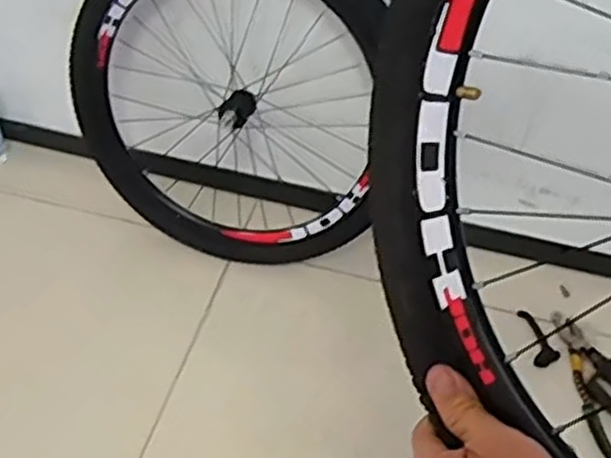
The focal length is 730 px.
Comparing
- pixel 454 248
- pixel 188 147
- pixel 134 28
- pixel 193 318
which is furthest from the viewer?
pixel 188 147

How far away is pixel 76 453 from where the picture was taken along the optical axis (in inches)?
41.51

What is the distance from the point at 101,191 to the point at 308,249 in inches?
14.94

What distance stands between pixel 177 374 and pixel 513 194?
598 mm

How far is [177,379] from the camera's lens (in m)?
1.11

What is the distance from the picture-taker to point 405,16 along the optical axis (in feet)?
1.45

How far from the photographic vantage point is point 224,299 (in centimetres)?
115.8

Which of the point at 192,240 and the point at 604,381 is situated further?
the point at 192,240

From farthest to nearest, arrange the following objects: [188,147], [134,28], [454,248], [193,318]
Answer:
[188,147] > [193,318] > [134,28] > [454,248]

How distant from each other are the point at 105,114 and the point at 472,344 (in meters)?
0.84

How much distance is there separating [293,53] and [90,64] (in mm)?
305

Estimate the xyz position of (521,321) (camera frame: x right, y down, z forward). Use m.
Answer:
(0.344, 0.147, 1.164)

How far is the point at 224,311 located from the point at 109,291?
0.20 metres

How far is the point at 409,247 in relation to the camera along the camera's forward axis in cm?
45.2

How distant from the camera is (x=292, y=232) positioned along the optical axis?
1.15 meters

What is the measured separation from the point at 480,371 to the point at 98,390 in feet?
2.66

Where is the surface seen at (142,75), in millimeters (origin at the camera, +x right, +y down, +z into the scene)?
(-246, -231, 1094)

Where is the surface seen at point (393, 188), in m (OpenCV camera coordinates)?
(0.055, -0.025, 0.452)

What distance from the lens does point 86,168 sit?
129.4 cm

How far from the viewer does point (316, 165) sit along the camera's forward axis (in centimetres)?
110.6

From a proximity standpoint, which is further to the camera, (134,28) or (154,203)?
(154,203)

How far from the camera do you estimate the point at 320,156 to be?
3.597 feet

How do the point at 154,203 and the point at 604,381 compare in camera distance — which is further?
the point at 154,203
